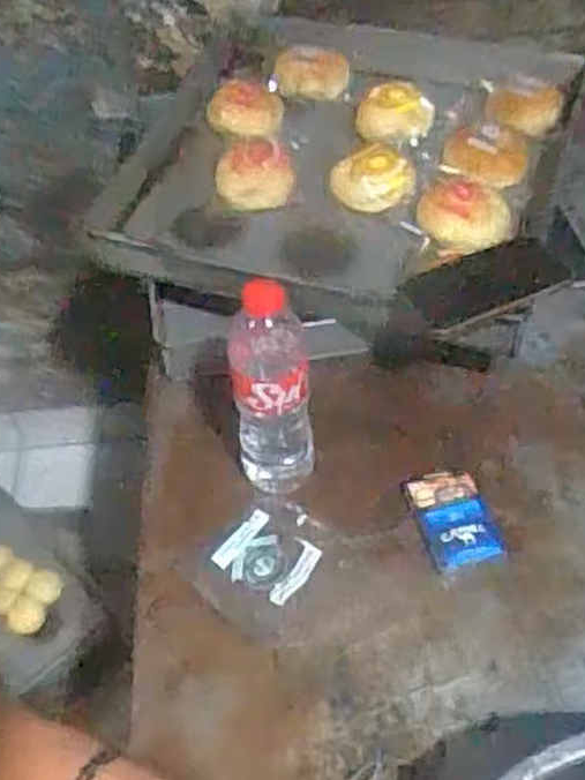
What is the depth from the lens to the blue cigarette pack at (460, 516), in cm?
81.6
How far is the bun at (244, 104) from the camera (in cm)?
113.7
